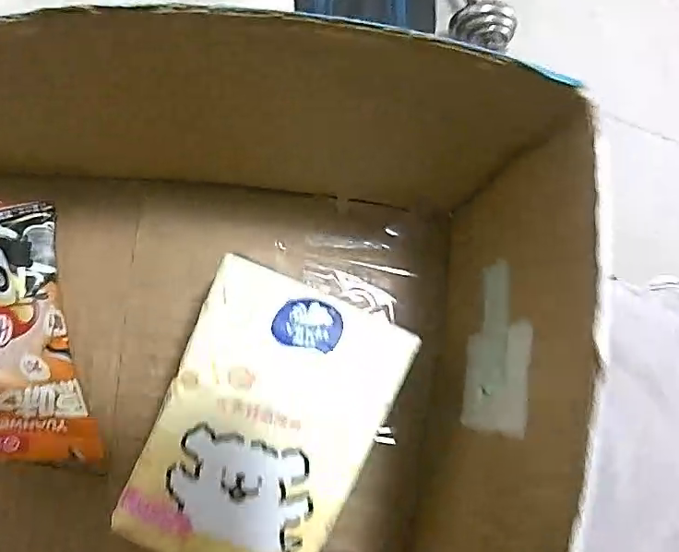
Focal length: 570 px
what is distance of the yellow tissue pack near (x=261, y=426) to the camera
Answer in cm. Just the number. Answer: 15.9
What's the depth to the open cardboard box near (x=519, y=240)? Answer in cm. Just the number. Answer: 15.7
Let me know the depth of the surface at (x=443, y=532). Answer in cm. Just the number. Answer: 16.9
